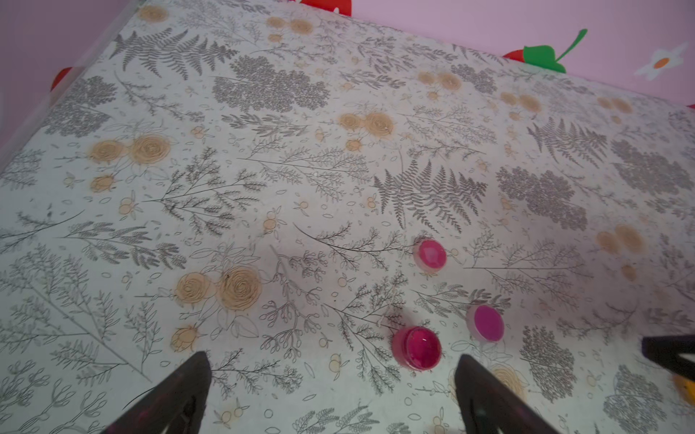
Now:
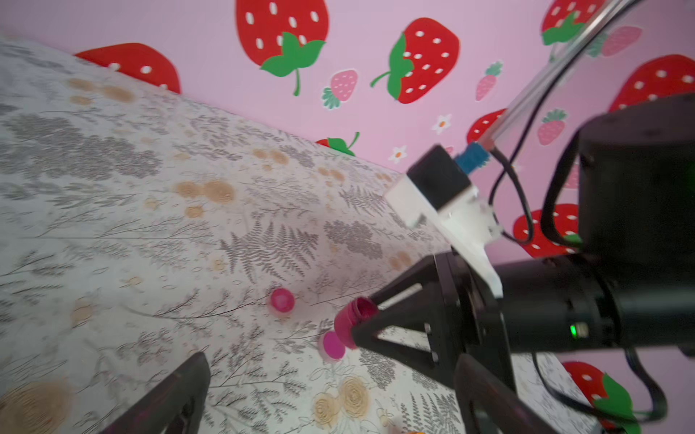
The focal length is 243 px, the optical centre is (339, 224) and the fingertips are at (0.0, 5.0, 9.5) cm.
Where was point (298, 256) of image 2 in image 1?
[457, 207]
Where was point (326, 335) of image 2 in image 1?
[480, 308]
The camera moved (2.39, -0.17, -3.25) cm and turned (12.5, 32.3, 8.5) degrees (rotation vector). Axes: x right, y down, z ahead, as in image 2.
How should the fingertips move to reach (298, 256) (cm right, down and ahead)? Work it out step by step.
Match in image 1: (457, 207)
Lens distortion: small
Corrected for the turn = (457, 207) rotated by (-12.5, -32.3, -8.5) degrees = (312, 255)
Shift in x = 312 − 298 = 14 px
Pixels from centre = 312 − 339 = -27 px
Depth = (focal length × move right − pixels from centre × move ahead) ÷ shift = (243 × 2.39 − (-27) × (-3.25)) ÷ 14 = (580.77 − 87.75) ÷ 14 = 493.02 ÷ 14 = 35.2 cm
Right of the camera ≈ -5.9 cm
Down from the camera ≈ 4.3 cm
From the fingertips = (right, down, depth) − fingertips = (-5.9, 4.3, 35.2) − (0.0, 5.0, 9.5) = (-5.9, -0.7, 25.7) cm
Between the fingers? no
